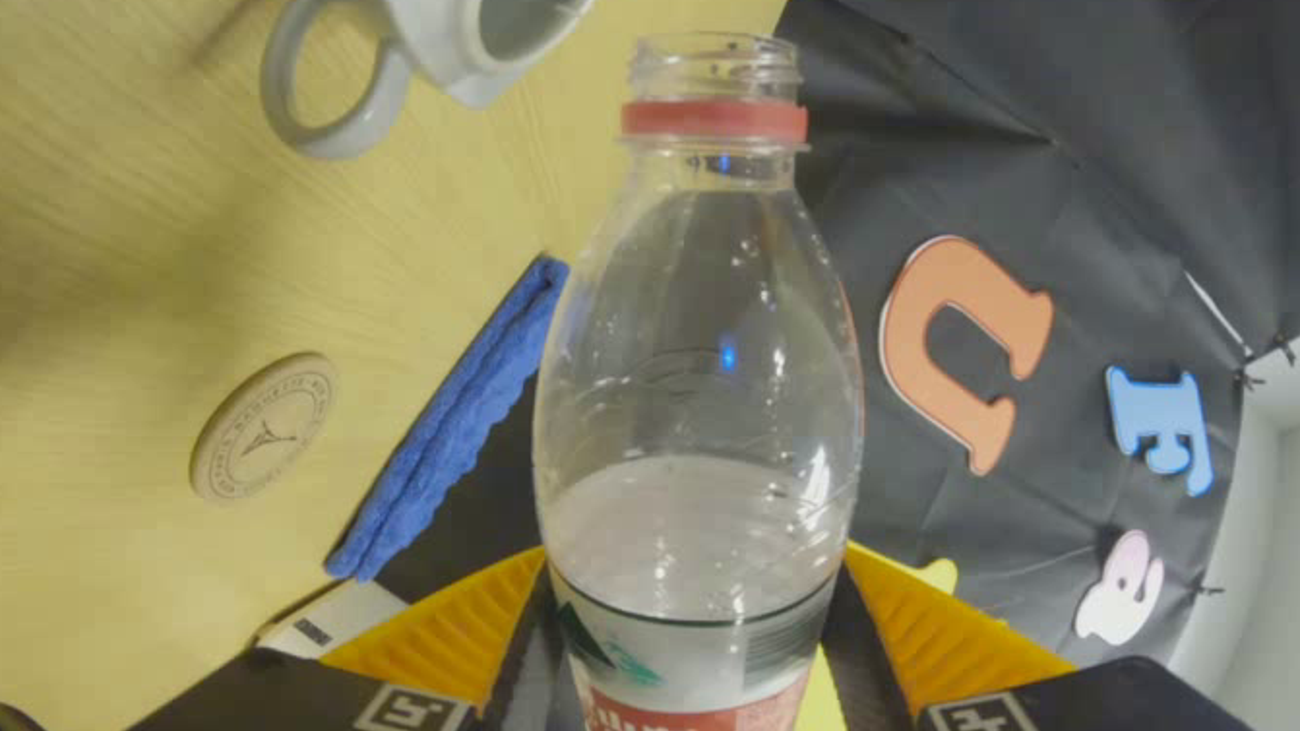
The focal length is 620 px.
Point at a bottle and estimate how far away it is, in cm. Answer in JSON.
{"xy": [704, 365], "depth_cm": 9.0}
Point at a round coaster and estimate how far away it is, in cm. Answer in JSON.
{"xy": [274, 388], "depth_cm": 26.4}
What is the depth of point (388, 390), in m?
0.41
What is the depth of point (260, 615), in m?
0.36
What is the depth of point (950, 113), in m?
1.02
